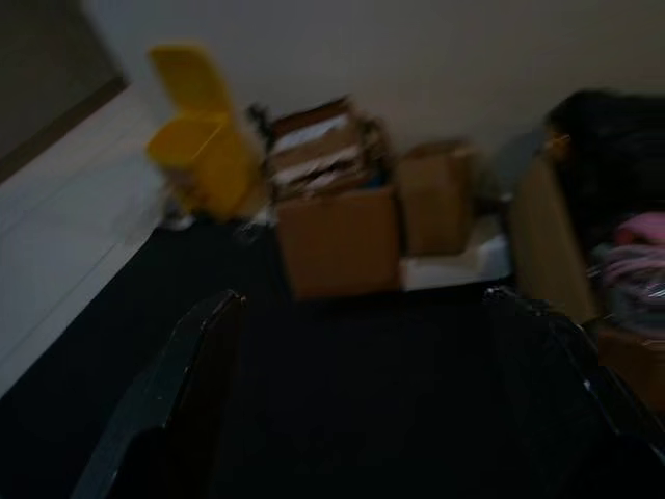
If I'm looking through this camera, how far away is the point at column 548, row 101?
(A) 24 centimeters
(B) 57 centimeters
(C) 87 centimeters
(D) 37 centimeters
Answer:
(C)
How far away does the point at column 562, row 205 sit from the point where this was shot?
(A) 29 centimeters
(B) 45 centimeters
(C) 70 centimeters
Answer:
(C)
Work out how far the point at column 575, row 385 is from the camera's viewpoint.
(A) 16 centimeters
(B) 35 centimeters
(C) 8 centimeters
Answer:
(C)
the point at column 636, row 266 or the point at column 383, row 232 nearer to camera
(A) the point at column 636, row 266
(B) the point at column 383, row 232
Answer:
(A)
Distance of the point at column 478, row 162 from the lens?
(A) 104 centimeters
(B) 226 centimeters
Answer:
(A)
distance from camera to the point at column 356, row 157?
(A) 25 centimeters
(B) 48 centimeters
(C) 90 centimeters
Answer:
(C)
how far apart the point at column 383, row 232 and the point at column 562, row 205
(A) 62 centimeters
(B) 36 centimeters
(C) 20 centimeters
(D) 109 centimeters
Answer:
(B)
